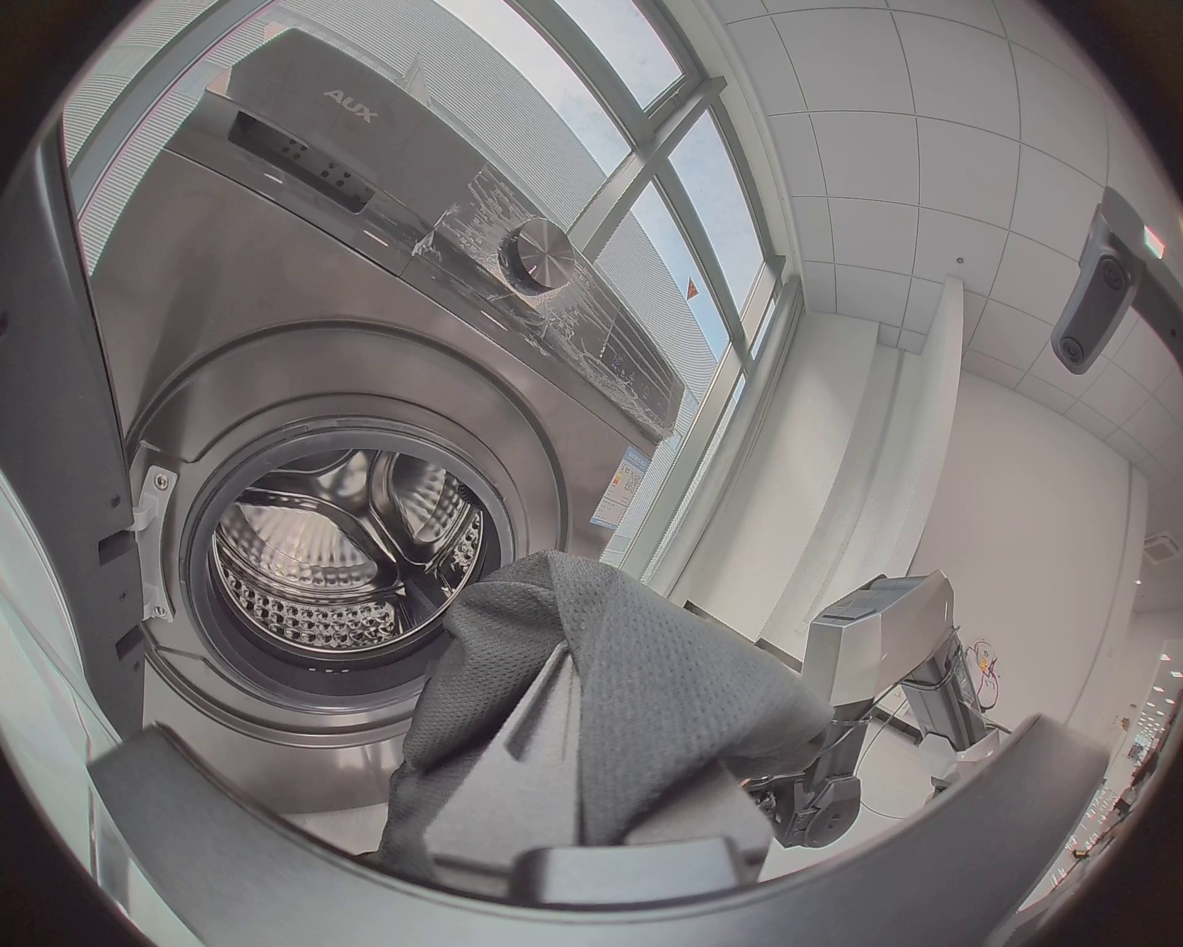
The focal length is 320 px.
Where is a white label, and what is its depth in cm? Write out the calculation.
Position in the image: (630, 471)
Opposite edges: (602, 526), (640, 453)
Size in the image = sqrt((640 - 602)**2 + (526 - 453)**2) = 82 px
Actual size ~ 10.9 cm
Distance from the camera = focal length * actual size / size in the image = 320 * 10.9 / 82 = 42.5 cm
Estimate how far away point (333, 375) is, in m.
0.18
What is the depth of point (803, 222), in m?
1.65
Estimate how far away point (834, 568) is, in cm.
195.8
